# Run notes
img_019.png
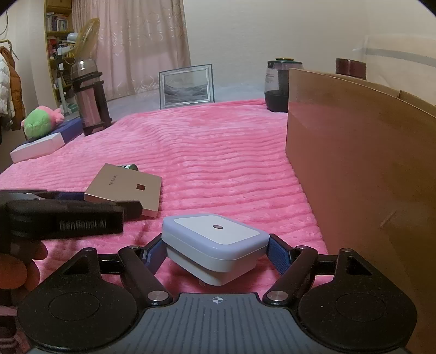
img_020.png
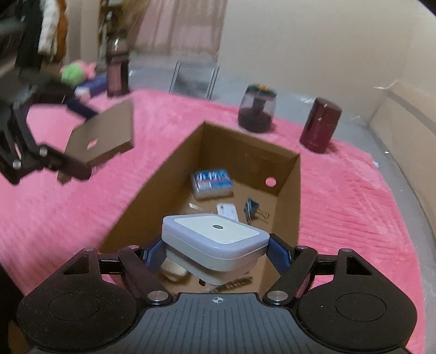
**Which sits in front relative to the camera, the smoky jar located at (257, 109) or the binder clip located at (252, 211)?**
the binder clip

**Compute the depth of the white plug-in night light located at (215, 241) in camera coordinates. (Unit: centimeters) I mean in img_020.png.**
approximately 10.8 cm

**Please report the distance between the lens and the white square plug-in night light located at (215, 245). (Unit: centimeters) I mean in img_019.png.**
approximately 10.0 cm

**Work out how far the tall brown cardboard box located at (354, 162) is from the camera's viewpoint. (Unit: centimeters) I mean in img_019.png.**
approximately 10.3 cm

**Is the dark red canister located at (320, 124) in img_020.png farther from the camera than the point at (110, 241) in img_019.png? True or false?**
true

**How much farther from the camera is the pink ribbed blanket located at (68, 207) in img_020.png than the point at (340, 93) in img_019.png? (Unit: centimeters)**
24.7 cm

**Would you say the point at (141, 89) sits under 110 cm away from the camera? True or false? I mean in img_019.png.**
false

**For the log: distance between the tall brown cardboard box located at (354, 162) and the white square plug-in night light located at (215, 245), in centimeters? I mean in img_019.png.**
approximately 9.4 cm

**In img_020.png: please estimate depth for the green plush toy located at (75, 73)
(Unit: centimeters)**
approximately 71.1 cm

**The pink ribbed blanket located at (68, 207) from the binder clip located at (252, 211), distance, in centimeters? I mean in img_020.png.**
approximately 39.2 cm

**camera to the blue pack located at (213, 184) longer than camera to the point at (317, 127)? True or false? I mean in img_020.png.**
false

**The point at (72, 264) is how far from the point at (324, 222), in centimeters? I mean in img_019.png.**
approximately 17.5 cm

